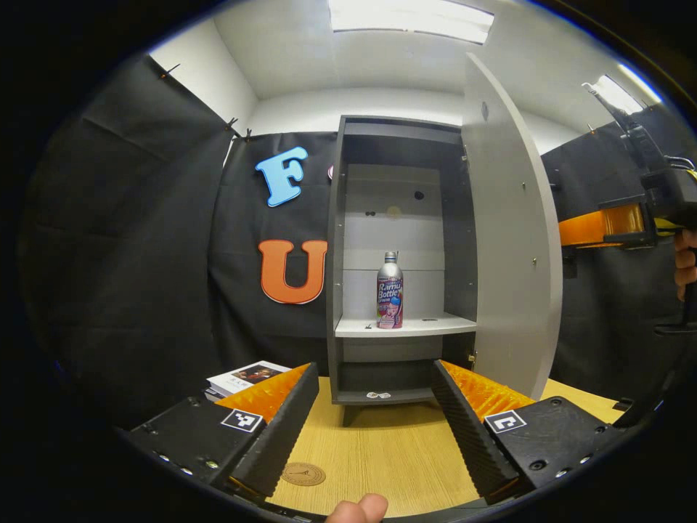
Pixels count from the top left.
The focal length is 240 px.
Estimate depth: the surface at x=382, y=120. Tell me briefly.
51 cm or so.
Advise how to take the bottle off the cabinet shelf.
Grip it around the middle of its body and lift it straight up slightly before pulling it out, so it doesn't tip over.
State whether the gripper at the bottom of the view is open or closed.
It's open.
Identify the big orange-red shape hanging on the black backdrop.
A letter U.
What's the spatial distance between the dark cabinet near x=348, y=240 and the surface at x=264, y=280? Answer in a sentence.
It comes to 41 cm.
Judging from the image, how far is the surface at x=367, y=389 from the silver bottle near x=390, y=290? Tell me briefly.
Around 30 cm.
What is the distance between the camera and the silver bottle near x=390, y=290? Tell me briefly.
About 49 cm.
